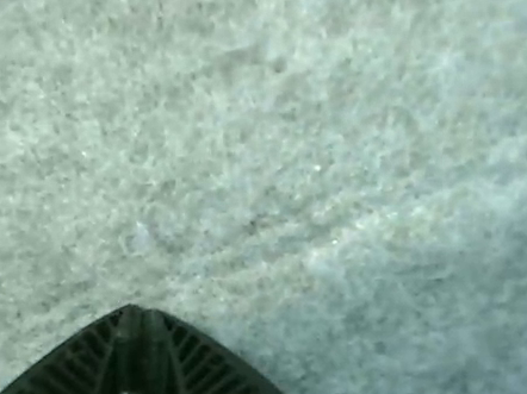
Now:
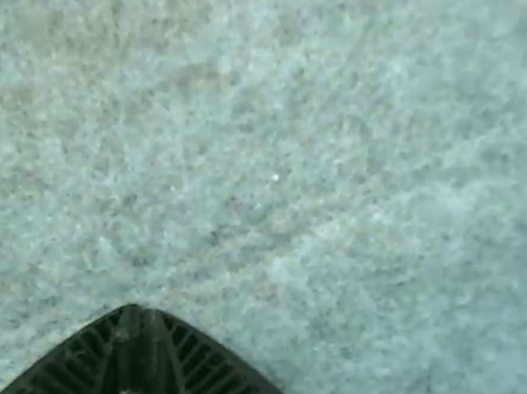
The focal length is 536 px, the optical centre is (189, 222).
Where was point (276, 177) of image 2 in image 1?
[317, 168]
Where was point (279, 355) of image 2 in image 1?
[314, 347]
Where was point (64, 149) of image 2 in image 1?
[103, 131]
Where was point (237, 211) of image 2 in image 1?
[277, 200]
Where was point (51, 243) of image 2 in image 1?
[86, 226]
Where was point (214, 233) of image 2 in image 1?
[252, 222]
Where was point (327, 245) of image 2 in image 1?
[366, 238]
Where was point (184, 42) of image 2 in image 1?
[229, 27]
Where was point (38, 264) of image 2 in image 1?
[72, 248]
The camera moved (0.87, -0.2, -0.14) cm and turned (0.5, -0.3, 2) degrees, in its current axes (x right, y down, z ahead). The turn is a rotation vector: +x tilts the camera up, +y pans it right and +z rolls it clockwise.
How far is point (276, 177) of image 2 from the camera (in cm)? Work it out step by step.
In image 1: (317, 168)
Lens distortion: small
Corrected for the turn = (317, 168) rotated by (-0.5, 0.3, -2) degrees = (318, 168)
Disparity in x = 318 − 276 = 42 px
Pixels from centre = 318 − 189 = 129 px
Depth = (focal length × move right − pixels from centre × move ahead) / disparity = (536 × 0.87 − 129 × (-0.14)) / 42 = (466.32 − (-18.06)) / 42 = 484.38 / 42 = 11.5 cm
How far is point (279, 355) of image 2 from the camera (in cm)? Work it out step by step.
In image 1: (314, 347)
Lens distortion: small
Corrected for the turn = (314, 347) rotated by (-0.5, 0.3, -2) degrees = (322, 348)
Disparity in x = 322 − 279 = 43 px
Pixels from centre = 322 − 189 = 133 px
Depth = (focal length × move right − pixels from centre × move ahead) / disparity = (536 × 0.87 − 133 × (-0.14)) / 43 = (466.32 − (-18.62)) / 43 = 484.94 / 43 = 11.3 cm
